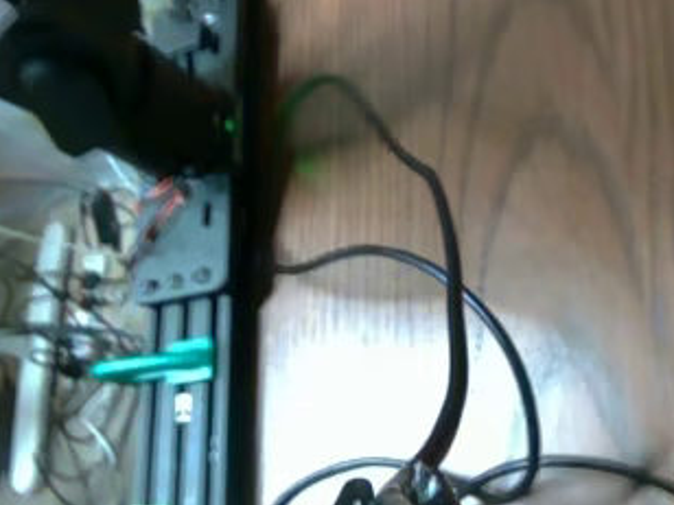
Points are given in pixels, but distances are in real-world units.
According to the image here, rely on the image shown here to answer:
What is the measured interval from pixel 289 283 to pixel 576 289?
0.156 meters

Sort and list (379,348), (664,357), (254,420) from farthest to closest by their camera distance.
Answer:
(254,420) → (379,348) → (664,357)

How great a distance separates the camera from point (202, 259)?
0.392 m

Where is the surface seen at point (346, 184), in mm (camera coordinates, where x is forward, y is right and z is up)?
(392, 6, 37)

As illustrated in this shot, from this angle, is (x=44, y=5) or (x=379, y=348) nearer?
(x=44, y=5)

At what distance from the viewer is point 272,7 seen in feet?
1.529

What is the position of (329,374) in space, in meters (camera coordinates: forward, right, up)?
(0.362, -0.003, -0.063)

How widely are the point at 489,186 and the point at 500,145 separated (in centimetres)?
2.2

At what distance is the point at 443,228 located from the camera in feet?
1.157

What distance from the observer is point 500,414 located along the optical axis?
0.310 m

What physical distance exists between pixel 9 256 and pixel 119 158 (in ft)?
5.475

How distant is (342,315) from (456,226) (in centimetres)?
7.5

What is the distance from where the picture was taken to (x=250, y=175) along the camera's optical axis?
415 millimetres

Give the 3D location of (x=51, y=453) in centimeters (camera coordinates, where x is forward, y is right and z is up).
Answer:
(159.8, -63.4, -45.1)

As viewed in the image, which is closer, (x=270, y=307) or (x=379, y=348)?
(x=379, y=348)

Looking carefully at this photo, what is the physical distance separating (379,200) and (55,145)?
0.527ft

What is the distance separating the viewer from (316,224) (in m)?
0.395

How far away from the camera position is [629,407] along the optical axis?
28.3cm

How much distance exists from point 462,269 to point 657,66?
0.129 meters

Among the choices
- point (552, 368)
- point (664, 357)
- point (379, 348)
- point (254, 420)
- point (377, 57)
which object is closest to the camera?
point (664, 357)

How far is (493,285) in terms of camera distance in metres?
0.331

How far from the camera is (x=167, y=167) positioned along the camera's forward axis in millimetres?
396

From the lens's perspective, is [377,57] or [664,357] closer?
[664,357]
